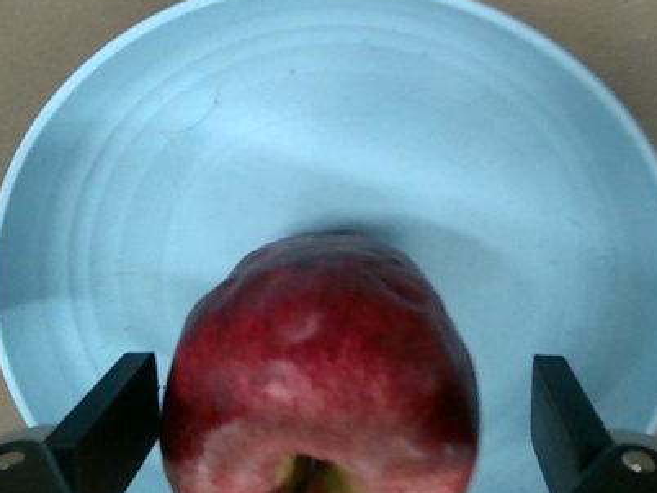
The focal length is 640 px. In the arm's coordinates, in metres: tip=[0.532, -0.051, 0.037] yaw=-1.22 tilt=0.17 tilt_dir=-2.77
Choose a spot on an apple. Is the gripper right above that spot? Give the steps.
Apple: pixel (319, 410)
Where the gripper would land: (344, 391)
Offset right in the picture ≈ -0.002 m
Offset up in the picture ≈ 0.026 m (as if seen from straight overhead; perspective puts the point's pixel below the landing spot)
Picture right, in the arm's axes = (cos(yaw), sin(yaw)) = (cos(-1.22), sin(-1.22)) = (0.344, -0.939)
Picture up, in the arm's axes = (-sin(yaw), cos(yaw)) = (0.939, 0.344)
Move = offset right · picture right + offset up · picture up = -0.002 · (0.344, -0.939) + 0.026 · (0.939, 0.344) = (0.024, 0.011) m
Target = tip + move = (0.532, -0.051) + (0.024, 0.011) = (0.556, -0.040) m
Length of the move = √(0.024² + 0.011²) = 0.026 m
Lined up (within 0.02 m)? 0.026 ≥ 0.02, so no
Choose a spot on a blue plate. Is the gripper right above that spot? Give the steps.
Blue plate: pixel (388, 108)
Where the gripper would land: (344, 391)
Offset right in the picture ≈ 0.012 m
Offset up in the picture ≈ 0.068 m
Picture right, in the arm's axes = (cos(yaw), sin(yaw)) = (cos(-1.22), sin(-1.22)) = (0.344, -0.939)
Picture up, in the arm's axes = (-sin(yaw), cos(yaw)) = (0.939, 0.344)
Move = offset right · picture right + offset up · picture up = 0.012 · (0.344, -0.939) + 0.068 · (0.939, 0.344) = (0.068, 0.012) m
Target = tip + move = (0.532, -0.051) + (0.068, 0.012) = (0.600, -0.039) m
Length of the move = √(0.068² + 0.012²) = 0.069 m
Lined up (within 0.02 m)? 0.069 ≥ 0.02, so no
